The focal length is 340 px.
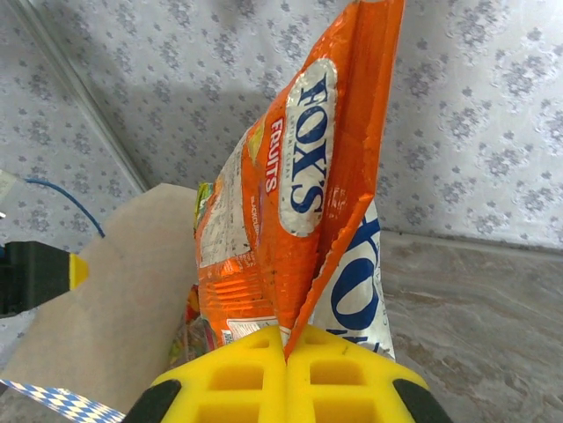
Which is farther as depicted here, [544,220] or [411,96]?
[544,220]

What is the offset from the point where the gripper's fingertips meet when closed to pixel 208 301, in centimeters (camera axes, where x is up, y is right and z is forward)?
(-0.1, -3.1, 4.5)

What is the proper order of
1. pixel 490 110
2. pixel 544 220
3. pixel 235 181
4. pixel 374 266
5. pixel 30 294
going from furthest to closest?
pixel 544 220 → pixel 490 110 → pixel 30 294 → pixel 235 181 → pixel 374 266

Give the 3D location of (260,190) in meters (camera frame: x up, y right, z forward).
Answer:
(0.006, -0.006, 0.095)

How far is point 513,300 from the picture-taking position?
513mm

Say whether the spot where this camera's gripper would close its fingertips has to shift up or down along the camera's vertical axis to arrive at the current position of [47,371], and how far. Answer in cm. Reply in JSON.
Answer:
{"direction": "down", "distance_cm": 12.0}

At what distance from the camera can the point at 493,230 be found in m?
0.583

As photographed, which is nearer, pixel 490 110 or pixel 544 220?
pixel 490 110

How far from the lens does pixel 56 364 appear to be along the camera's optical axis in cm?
34.6

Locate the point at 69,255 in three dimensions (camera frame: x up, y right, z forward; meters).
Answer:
(-0.041, -0.202, 0.323)

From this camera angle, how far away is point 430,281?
0.567 metres

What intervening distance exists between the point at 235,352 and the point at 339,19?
80 mm

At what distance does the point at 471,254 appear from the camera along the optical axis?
585 mm

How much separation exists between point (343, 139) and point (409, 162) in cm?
52.0

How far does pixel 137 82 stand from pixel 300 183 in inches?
27.44

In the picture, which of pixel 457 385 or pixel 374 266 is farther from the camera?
pixel 457 385

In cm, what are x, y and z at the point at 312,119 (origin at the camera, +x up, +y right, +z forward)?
(2.1, 0.7, 7.9)

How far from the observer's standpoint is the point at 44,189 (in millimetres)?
685

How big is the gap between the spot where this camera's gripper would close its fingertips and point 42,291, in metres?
0.297

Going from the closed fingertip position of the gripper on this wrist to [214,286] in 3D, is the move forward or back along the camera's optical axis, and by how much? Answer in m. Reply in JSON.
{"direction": "forward", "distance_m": 0.038}

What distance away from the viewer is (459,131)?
1.596 ft

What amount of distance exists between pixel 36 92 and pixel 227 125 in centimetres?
37.2

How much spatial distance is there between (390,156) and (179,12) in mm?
401

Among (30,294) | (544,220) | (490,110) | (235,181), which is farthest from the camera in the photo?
(544,220)

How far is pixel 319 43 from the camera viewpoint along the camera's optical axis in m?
0.084

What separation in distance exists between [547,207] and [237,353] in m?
0.604

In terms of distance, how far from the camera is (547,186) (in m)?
0.492
